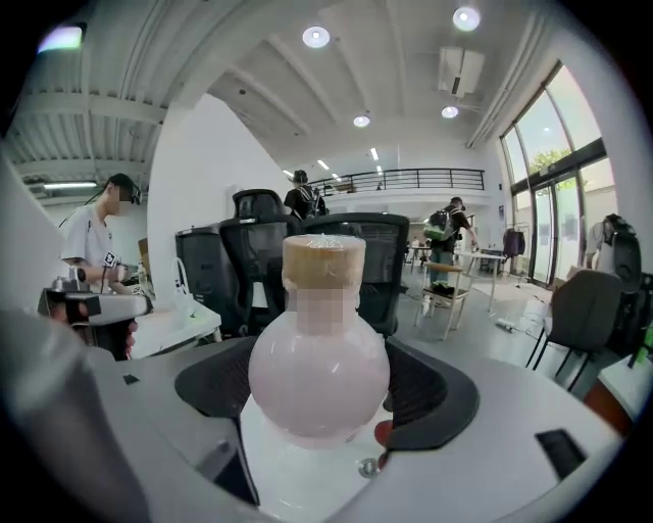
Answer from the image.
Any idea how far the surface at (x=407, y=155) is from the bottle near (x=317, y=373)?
623.7 cm
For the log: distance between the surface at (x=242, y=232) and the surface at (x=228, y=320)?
85.7 cm
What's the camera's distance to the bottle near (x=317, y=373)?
5.7 cm
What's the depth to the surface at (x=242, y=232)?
79.1 cm
